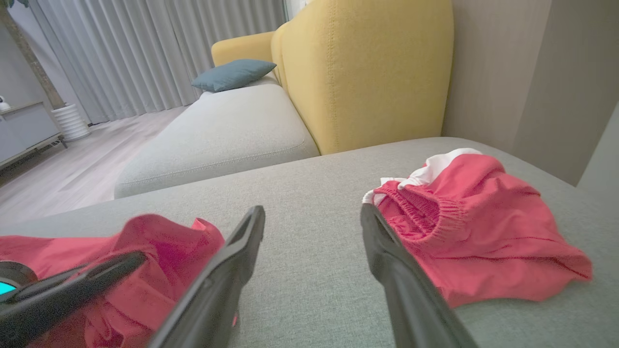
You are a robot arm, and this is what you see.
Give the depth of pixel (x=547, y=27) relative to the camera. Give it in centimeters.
The camera is 34.7 centimeters from pixel (x=547, y=27).
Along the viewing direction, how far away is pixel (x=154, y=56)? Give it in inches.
It's roughly 120.0 inches from the lens.
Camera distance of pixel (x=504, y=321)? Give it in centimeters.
I'd say 17.2 centimeters.
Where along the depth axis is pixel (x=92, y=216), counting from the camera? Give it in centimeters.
The depth is 38.8 centimeters.
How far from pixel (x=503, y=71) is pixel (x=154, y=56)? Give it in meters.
Looks like 3.872 meters.
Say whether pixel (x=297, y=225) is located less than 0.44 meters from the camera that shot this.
yep
